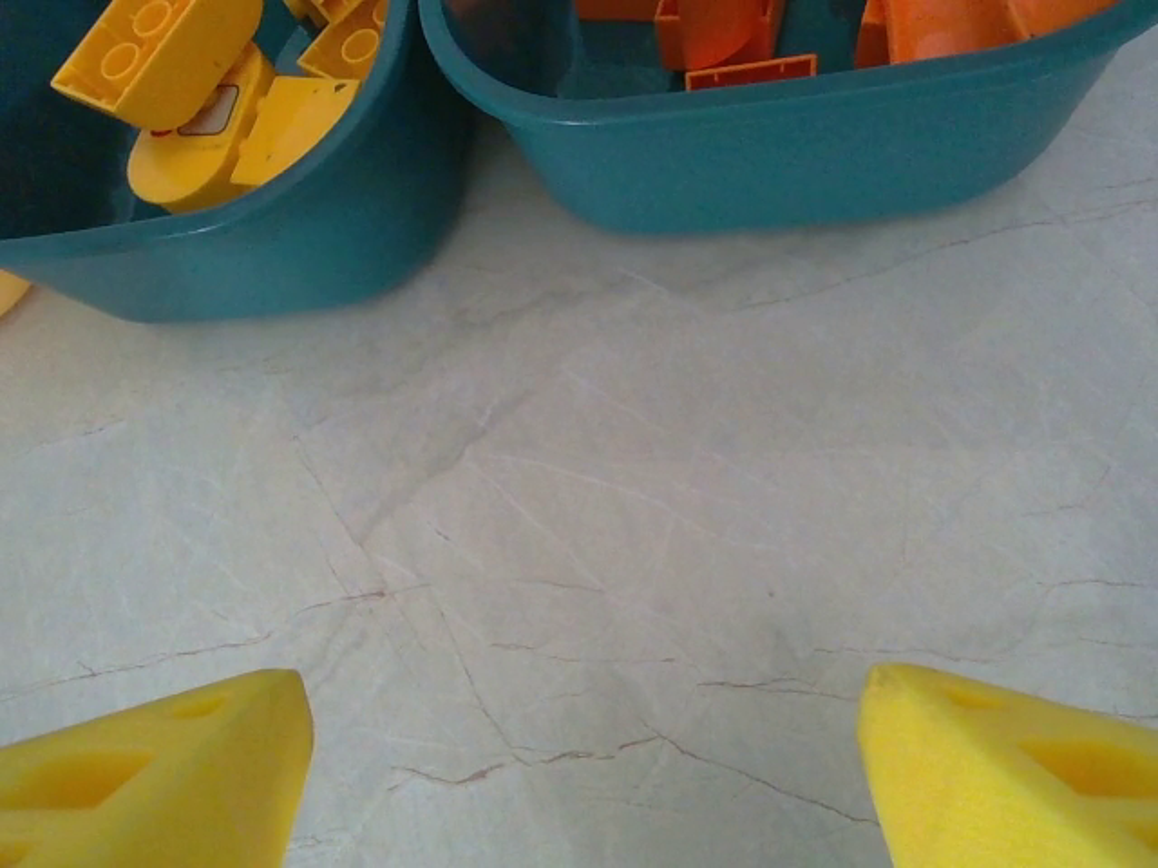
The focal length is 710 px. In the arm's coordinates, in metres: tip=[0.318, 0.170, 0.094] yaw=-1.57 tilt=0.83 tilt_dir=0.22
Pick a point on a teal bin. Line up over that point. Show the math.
Teal bin: pixel (339, 226)
Spot straight below the gripper: (663, 698)
Offset right in the image ≈ -0.070 m
Offset up in the image ≈ 0.113 m
Image right, in the arm's axes = (cos(yaw), sin(yaw)) = (cos(-1.57), sin(-1.57)) = (0.001, -1.000)
Image up, in the arm's axes = (-sin(yaw), cos(yaw)) = (1.000, 0.001)
Move = offset right · image right + offset up · image up = -0.070 · (0.001, -1.000) + 0.113 · (1.000, 0.001) = (0.113, 0.070) m
New position = tip + move = (0.318, 0.170) + (0.113, 0.070) = (0.431, 0.240) m
Length of the move = √(0.113² + 0.070²) = 0.133 m
Lined up already (within 0.02 m)? 0.133 ≥ 0.02, so no
